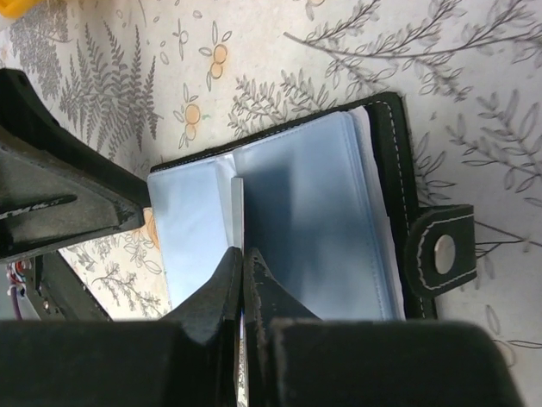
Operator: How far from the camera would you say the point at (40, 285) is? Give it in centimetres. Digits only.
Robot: 42.0
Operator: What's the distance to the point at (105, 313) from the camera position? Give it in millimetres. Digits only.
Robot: 320
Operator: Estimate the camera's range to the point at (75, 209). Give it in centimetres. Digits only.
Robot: 19.0
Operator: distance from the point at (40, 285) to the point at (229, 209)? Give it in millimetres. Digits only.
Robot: 362
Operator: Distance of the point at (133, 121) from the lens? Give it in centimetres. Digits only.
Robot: 24.6
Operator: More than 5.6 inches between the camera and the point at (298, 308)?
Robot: No
